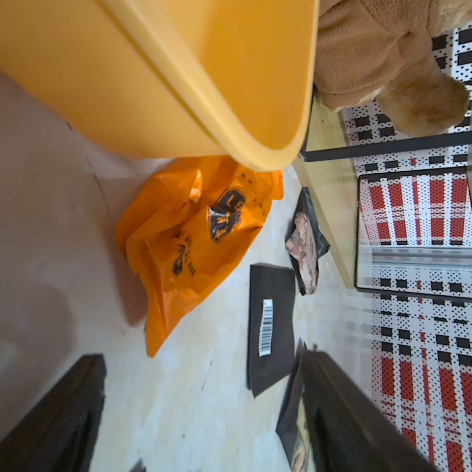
| end effector to the orange tea bag at pixel (196, 237) axial | 2 in |
